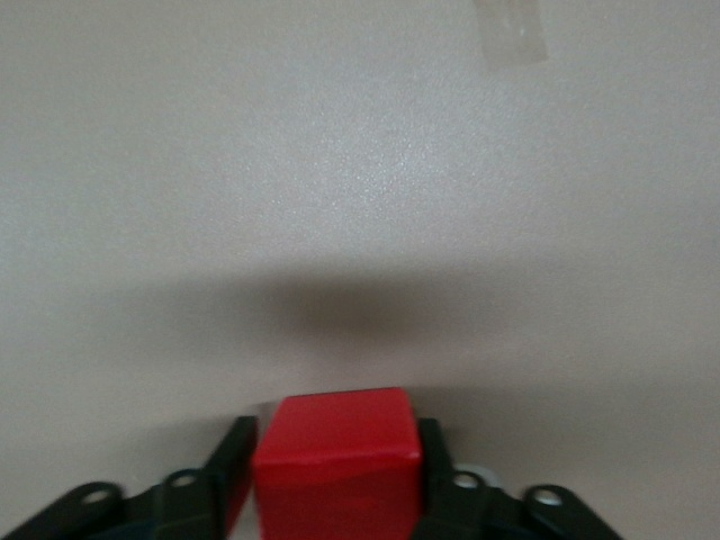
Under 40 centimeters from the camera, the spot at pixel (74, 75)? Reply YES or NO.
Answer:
YES
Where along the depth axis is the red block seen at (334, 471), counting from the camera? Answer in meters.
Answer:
It's about 0.12 meters away.
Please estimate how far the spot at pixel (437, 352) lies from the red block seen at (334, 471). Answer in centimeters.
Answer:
Approximately 6 centimeters.
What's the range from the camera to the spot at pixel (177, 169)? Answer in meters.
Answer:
I'd say 0.16 meters.
